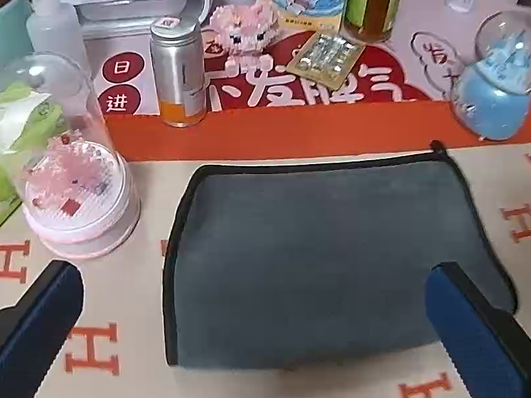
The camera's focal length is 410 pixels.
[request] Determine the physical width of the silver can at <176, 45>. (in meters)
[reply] 0.051
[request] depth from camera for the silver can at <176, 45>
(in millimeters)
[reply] 369
